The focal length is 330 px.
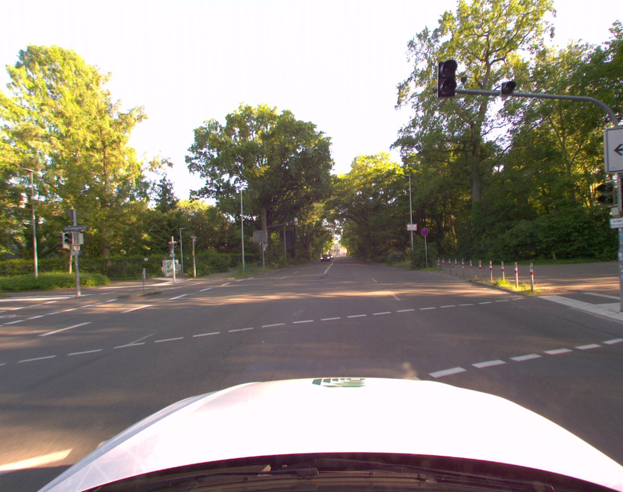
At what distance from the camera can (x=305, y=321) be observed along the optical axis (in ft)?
24.9

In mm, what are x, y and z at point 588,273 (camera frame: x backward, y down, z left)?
(-14658, 1319, -13347)

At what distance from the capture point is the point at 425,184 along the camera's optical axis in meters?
32.9

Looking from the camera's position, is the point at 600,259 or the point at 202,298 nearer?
the point at 202,298

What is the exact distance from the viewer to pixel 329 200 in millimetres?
56135

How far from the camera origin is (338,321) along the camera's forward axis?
7.47m

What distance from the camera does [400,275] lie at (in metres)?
20.1

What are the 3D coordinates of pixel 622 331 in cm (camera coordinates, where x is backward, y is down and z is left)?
(-554, 156, -573)

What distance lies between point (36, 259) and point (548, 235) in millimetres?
42030

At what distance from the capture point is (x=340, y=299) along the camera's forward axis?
10.9m

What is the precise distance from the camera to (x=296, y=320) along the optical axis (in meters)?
7.82

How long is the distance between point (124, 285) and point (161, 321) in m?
18.6

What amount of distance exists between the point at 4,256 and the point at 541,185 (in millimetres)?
51229

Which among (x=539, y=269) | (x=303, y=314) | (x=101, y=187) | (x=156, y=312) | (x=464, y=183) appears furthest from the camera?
(x=464, y=183)

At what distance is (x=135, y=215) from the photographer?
31.7 metres

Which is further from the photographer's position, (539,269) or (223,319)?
(539,269)

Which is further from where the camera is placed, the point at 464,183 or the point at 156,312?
the point at 464,183

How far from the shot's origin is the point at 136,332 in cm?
793

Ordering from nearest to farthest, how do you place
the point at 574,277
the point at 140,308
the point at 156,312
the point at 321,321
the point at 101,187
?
the point at 321,321, the point at 156,312, the point at 140,308, the point at 574,277, the point at 101,187

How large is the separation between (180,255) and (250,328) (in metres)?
29.3

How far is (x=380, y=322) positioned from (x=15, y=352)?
292 inches

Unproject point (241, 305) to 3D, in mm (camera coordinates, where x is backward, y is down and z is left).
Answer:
(-10996, 1963, 2272)

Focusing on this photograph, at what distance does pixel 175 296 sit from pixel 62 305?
14.4 feet
